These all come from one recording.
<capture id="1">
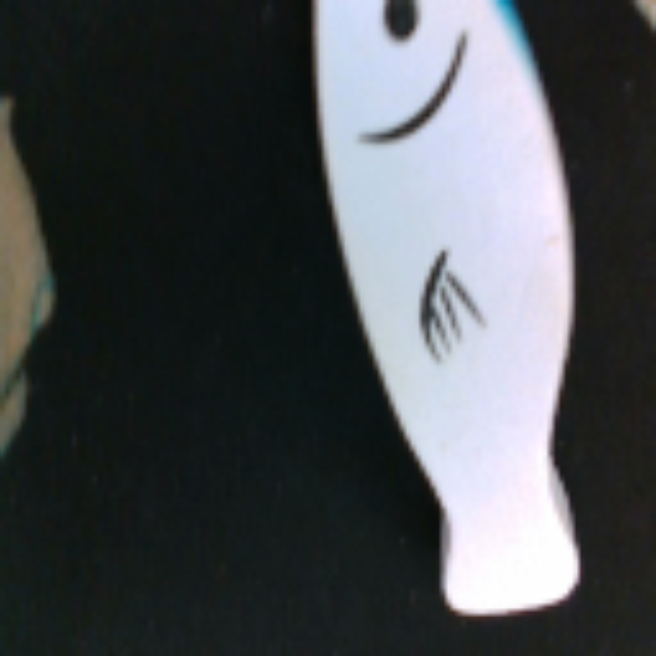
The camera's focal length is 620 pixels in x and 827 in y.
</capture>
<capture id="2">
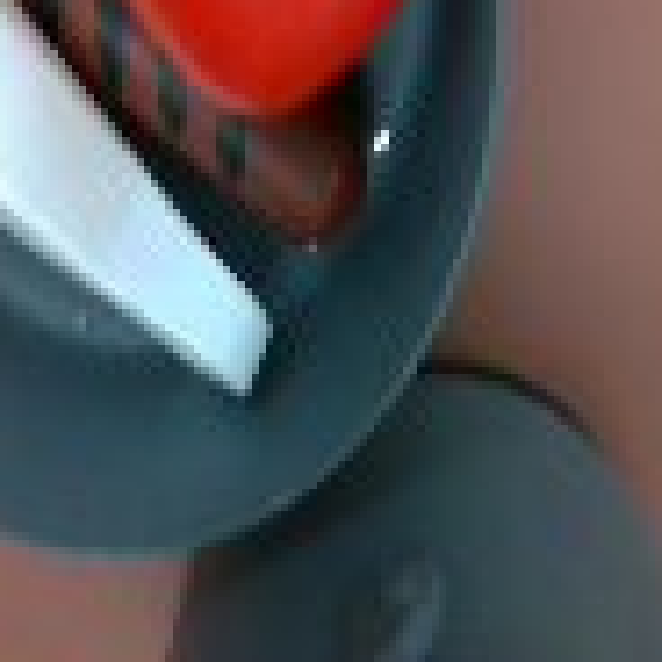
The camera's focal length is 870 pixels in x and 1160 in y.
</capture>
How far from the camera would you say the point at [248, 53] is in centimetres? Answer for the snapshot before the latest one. 8.8 cm.
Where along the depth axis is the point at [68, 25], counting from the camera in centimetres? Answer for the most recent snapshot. Depth: 13.5 cm.
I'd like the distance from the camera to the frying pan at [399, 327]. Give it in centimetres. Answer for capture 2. Roughly 13.8 cm.
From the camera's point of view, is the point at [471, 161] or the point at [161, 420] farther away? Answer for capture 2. That's the point at [161, 420].
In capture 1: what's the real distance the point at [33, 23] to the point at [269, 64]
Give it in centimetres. Looks like 3.1 cm.
